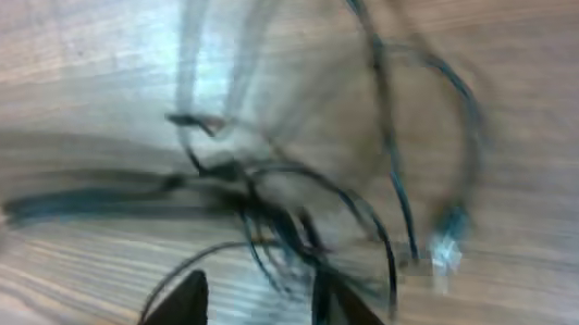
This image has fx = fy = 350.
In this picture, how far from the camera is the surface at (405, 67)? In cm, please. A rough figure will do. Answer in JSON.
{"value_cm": 20}
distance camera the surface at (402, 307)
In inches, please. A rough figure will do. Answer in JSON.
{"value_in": 9}
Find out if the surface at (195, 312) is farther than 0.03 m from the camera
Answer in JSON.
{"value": true}
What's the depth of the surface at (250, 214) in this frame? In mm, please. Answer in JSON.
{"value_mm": 254}
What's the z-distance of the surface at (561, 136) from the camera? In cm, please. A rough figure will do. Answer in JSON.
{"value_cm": 18}
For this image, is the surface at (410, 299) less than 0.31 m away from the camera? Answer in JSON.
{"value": true}
